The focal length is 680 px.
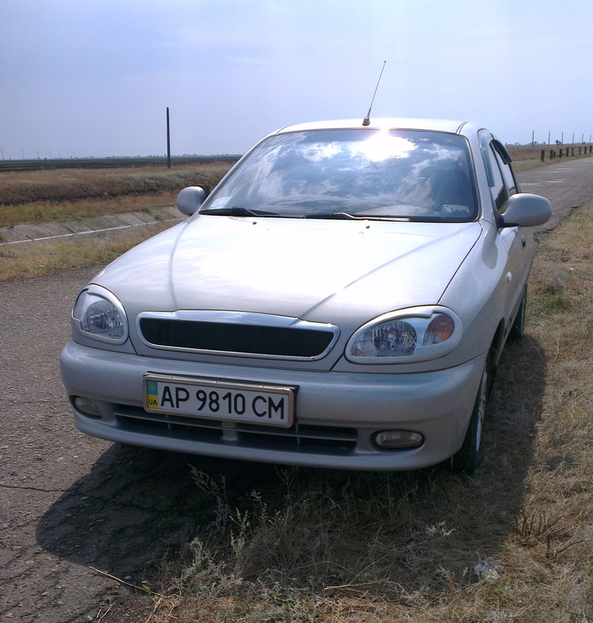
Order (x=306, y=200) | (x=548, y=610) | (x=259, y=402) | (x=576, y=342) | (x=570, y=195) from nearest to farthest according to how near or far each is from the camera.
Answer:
(x=548, y=610) → (x=259, y=402) → (x=306, y=200) → (x=576, y=342) → (x=570, y=195)

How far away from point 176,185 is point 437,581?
38.1 meters

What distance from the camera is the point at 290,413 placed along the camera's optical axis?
2357mm

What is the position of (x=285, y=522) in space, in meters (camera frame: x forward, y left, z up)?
(2.41, 0.04, -0.75)

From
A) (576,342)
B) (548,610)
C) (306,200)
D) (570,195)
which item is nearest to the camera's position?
(548,610)

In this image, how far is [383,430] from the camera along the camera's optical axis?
95.3 inches

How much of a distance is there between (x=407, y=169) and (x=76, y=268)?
5.76 meters

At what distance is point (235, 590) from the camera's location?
2121mm

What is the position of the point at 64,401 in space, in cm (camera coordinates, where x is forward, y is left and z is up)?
(378, 129, -50)

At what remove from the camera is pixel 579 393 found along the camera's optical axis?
3.83 meters

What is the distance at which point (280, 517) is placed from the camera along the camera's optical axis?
2.53m

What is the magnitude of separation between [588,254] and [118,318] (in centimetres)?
747

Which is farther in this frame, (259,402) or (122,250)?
(122,250)

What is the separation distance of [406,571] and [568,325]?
11.7 ft

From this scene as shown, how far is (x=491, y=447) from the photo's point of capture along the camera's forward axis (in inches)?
127

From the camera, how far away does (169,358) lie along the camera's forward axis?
2.54 m

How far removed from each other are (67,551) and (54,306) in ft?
13.3

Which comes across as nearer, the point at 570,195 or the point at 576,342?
the point at 576,342

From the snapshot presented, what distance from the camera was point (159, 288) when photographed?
271cm

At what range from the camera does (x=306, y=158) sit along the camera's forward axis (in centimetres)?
391

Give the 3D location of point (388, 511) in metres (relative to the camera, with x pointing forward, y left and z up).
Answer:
(2.58, -0.35, -0.76)

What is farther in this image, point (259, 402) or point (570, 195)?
point (570, 195)

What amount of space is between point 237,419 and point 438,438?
726mm
